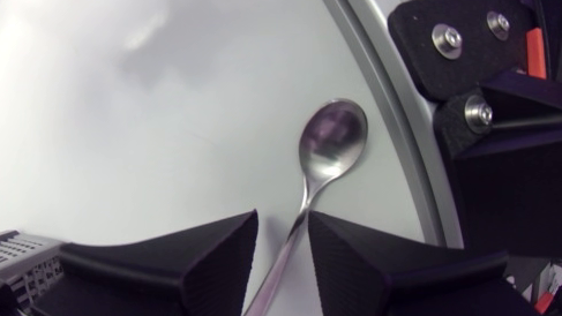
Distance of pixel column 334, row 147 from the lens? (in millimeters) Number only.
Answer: 112
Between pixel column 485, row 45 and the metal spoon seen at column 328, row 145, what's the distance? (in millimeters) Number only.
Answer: 85
